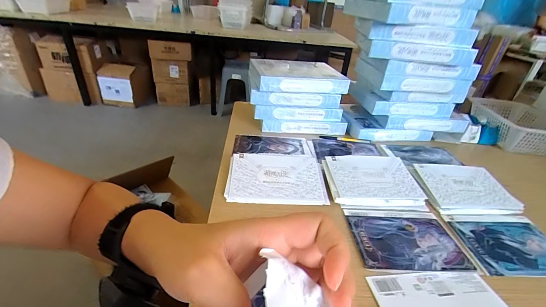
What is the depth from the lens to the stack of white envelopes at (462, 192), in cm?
57.3
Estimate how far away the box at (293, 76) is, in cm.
76.6
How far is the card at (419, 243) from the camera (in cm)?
44.0
